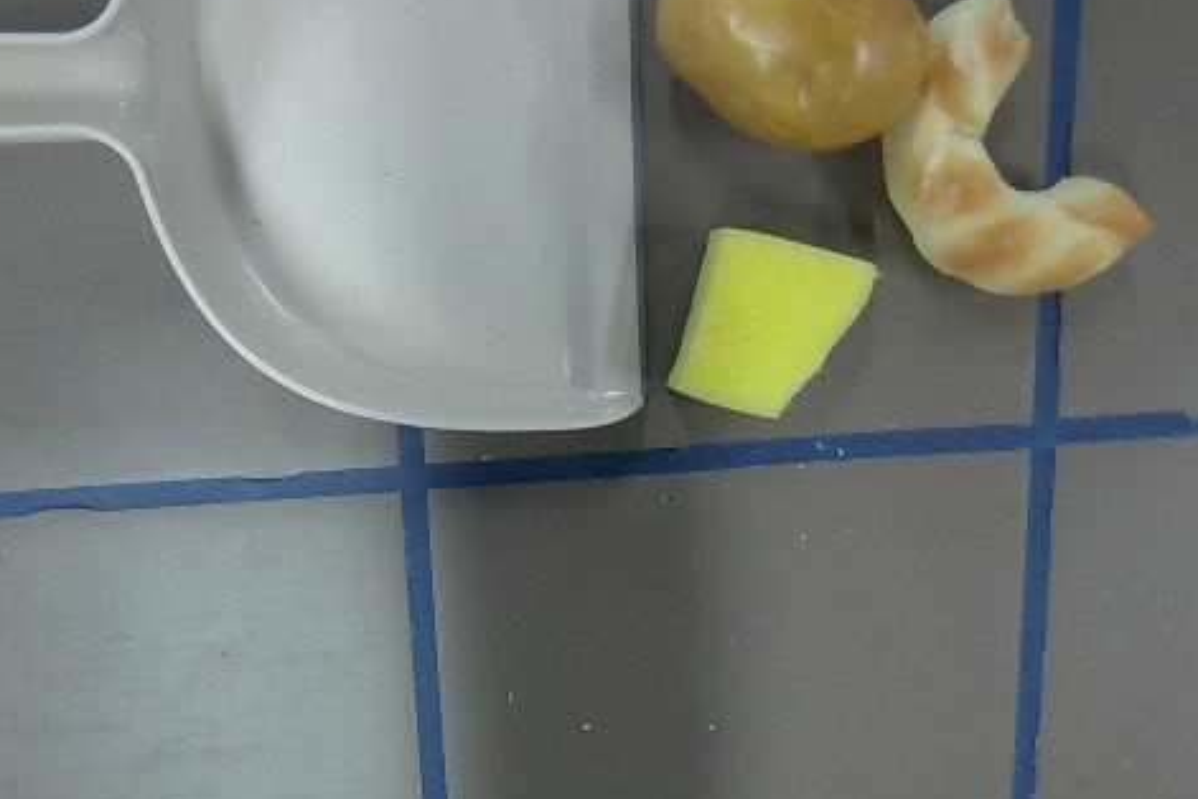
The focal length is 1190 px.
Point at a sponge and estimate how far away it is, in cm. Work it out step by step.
Pixel: (777, 301)
Opposite edges: (748, 414), (796, 242)
Size in pixels = √((796 − 748)² + (414 − 242)²) = 179 px
Real size ≈ 6.0 cm
Depth = focal length × real size ÷ size in pixels = 1190 × 6.0 ÷ 179 = 39.9 cm
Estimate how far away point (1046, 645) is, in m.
0.47
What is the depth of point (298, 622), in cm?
46.4
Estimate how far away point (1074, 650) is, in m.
0.47
